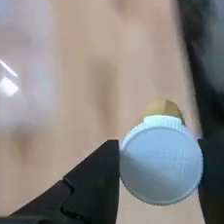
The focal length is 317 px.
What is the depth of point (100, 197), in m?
0.070
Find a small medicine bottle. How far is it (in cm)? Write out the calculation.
Pixel: (159, 162)
Edges: (121, 178), (194, 136)
Size in pixels = √((194 - 121)² + (178 - 136)²) = 84 px
Real size ≈ 2.5 cm
Distance = focal length × real size / size in pixels = 317 × 2.5 / 84 = 9.4 cm
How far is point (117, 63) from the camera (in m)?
0.429
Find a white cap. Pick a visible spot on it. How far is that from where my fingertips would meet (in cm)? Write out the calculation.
Where the fingertips would meet: pixel (161, 156), depth ≈ 11.0 cm
White cap: pixel (126, 166), depth ≈ 9.3 cm
Ahead = object depth - fingertip depth = 9.3 - 11.0 = -1.7 cm
Right of the fingertips ≈ -1.2 cm
Down from the fingertips ≈ 0.0 cm
Straight-line distance = √(ahead² + right² + down²) = √((-1.7)² + (-1.2)² + 0.0²) = 2.1 cm
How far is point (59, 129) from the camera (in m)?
0.381
